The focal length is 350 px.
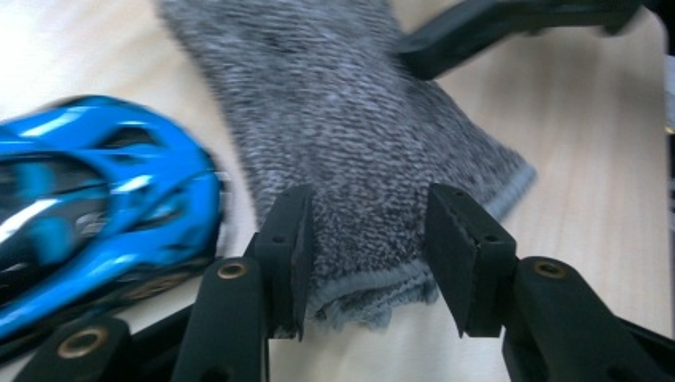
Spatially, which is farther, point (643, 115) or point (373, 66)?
point (643, 115)

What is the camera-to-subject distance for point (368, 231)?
10.2 cm

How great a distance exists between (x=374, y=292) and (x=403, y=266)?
0.011 metres

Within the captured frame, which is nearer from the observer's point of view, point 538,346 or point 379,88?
point 538,346

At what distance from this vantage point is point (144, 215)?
4.10 inches

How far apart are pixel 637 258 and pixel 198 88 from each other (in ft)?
0.698

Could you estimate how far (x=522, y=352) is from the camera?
0.212ft

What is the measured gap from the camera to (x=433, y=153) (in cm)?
11.7

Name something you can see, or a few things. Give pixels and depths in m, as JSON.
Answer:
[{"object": "blue toy car", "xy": [80, 207], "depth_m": 0.099}]

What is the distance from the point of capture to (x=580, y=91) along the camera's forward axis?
0.196 meters

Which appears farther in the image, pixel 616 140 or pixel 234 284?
pixel 616 140

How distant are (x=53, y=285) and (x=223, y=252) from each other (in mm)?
45

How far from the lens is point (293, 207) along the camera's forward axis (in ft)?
0.279

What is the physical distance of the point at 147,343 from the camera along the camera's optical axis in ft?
0.198

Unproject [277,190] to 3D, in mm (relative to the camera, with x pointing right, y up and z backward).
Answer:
(-19, 0, -107)

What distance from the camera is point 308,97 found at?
0.387ft

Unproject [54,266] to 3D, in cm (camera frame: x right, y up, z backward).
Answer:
(-7.6, -2.0, -9.2)

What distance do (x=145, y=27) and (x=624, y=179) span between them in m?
0.246
